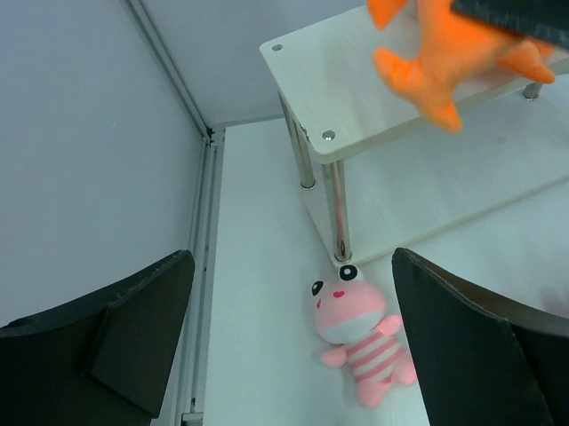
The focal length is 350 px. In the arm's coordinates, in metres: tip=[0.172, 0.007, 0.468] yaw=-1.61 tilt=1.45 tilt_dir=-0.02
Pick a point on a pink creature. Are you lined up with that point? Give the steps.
Pink creature: pixel (348, 305)
Spot straight below the gripper: (346, 387)
Error right in the picture ≈ 0.016 m
Error up in the picture ≈ 0.096 m
Picture right, in the arm's axes = (cos(yaw), sin(yaw)) = (cos(-1.61), sin(-1.61)) = (-0.039, -0.999)
Picture up, in the arm's axes = (-sin(yaw), cos(yaw)) = (0.999, -0.039)
Move = error right × picture right + error up × picture up = 0.016 × (-0.039, -0.999) + 0.096 × (0.999, -0.039) = (0.095, -0.020) m
Goal = tip + move = (0.172, 0.007) + (0.095, -0.020) = (0.267, -0.013) m
Length of the move = √(0.095² + (-0.020)²) = 0.097 m
Lined up (within 0.02 m)? 0.097 ≥ 0.02, so no
